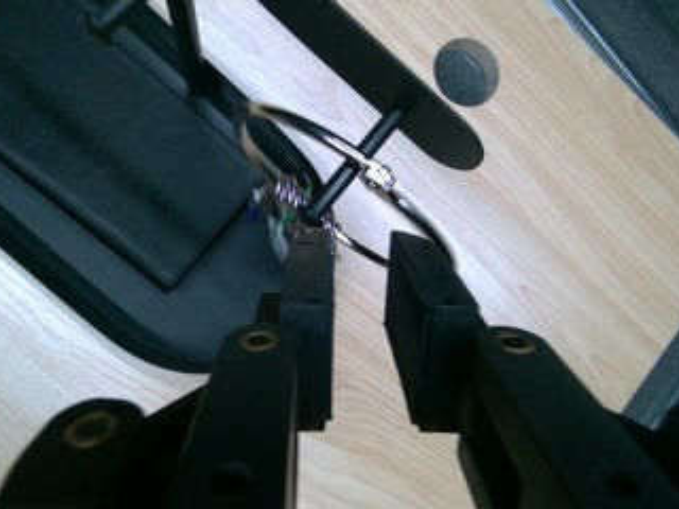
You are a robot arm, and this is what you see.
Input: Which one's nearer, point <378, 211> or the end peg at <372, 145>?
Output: When point <378, 211> and the end peg at <372, 145> are compared by distance to the camera, the closer is the end peg at <372, 145>.
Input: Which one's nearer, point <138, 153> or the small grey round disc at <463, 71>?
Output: When point <138, 153> and the small grey round disc at <463, 71> are compared by distance to the camera, the closer is point <138, 153>.
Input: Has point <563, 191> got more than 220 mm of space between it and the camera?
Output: Yes
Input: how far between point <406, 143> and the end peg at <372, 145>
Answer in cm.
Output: In the real scene, point <406, 143> and the end peg at <372, 145> are separated by 21.0 cm, point to point.
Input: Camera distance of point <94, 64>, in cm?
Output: The camera is separated from point <94, 64> by 27.8 cm.
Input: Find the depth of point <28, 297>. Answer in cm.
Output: The distance from the camera to point <28, 297> is 26.8 cm.
